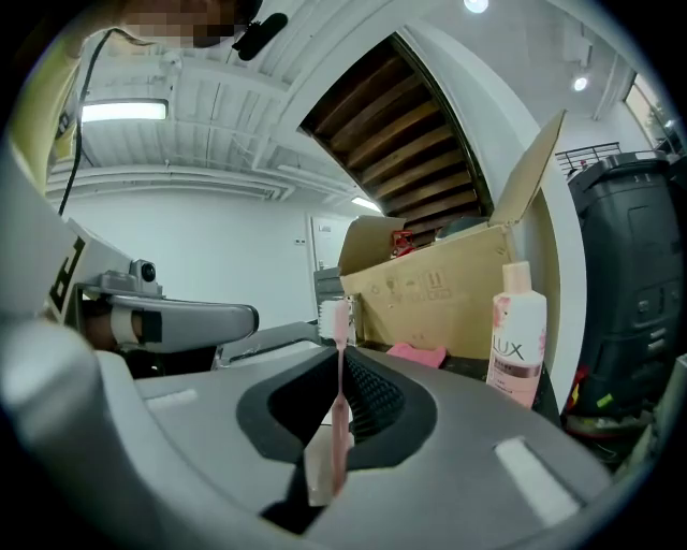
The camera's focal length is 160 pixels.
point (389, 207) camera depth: 2112 millimeters
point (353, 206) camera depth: 3619 millimeters
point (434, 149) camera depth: 1288 millimeters
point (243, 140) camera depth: 1465 millimeters
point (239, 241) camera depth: 2137 millimeters
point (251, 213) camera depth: 2264 millimeters
